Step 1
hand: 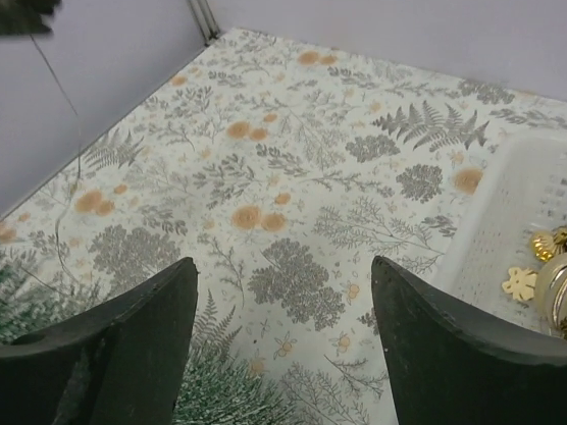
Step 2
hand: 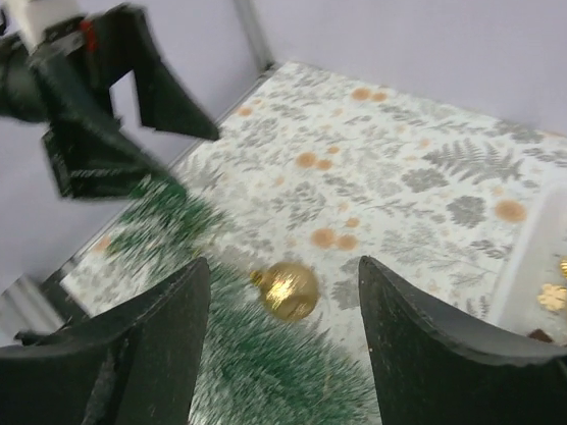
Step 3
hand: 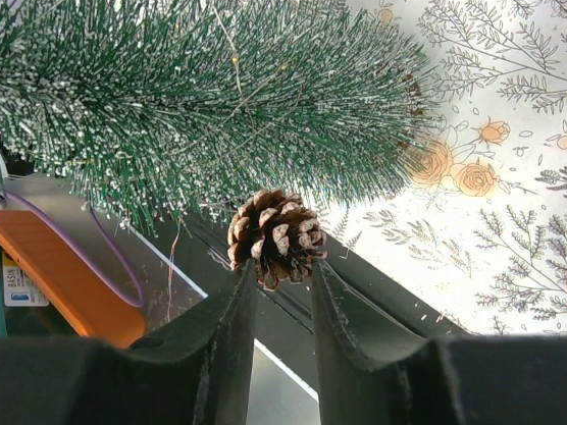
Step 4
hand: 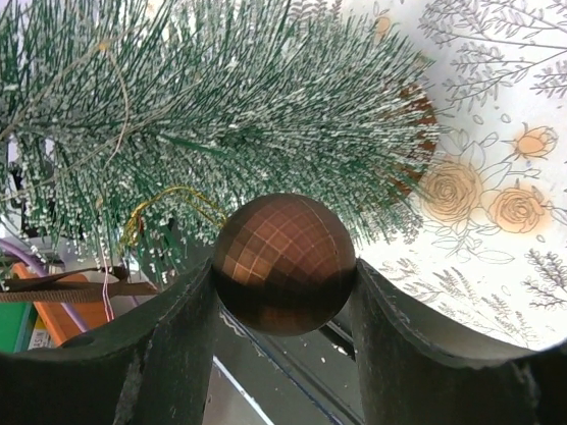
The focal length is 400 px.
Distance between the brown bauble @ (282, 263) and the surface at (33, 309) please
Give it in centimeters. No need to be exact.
59 cm

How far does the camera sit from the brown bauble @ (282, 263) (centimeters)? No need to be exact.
12 cm

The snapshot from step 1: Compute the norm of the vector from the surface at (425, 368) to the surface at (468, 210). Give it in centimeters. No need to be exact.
29 cm

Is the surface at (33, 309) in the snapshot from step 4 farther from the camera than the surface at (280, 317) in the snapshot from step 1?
yes

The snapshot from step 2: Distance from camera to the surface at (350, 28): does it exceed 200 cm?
no

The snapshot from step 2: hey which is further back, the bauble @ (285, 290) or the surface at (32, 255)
the surface at (32, 255)

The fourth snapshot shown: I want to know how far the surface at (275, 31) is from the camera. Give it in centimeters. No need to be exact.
16 cm

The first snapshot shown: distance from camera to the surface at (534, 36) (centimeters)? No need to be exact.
49 cm

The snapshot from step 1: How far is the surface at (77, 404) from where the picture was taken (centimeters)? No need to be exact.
7 cm

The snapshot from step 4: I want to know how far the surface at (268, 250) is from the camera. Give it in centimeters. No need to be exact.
12 cm

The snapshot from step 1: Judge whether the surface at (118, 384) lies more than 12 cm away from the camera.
no

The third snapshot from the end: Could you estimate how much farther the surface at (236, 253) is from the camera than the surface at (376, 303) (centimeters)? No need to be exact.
57 cm

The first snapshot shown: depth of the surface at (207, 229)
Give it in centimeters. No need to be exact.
54 cm

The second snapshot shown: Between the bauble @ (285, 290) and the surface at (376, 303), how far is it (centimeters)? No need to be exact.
12 cm

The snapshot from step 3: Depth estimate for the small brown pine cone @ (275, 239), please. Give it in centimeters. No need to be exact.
14 cm

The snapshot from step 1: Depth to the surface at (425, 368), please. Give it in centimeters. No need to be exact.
9 cm

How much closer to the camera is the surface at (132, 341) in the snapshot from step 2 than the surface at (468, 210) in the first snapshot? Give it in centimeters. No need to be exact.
27 cm

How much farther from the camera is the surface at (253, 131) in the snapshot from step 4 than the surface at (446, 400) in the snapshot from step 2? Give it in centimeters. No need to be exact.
10 cm

